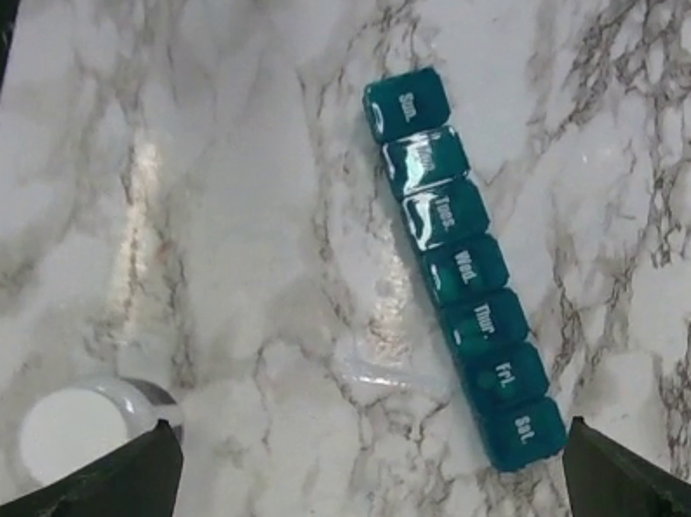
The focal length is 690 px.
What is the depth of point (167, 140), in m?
0.34
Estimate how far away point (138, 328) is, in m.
0.34
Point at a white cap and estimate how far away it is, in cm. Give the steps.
Location: (72, 425)
Edge pixels: (21, 455), (116, 404)
Span in the image = √((116 - 21)² + (455 - 404)²) = 108 px
True span ≈ 3.8 cm
Depth = focal length · true span / span in the image = 690 · 3.8 / 108 = 24.3 cm
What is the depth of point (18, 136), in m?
0.34
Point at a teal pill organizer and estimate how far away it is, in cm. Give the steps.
Location: (429, 159)
Edge pixels: (388, 173), (461, 146)
Span in the image = √((461 - 388)² + (173 - 146)²) = 78 px
True span ≈ 4.0 cm
Depth = focal length · true span / span in the image = 690 · 4.0 / 78 = 35.4 cm
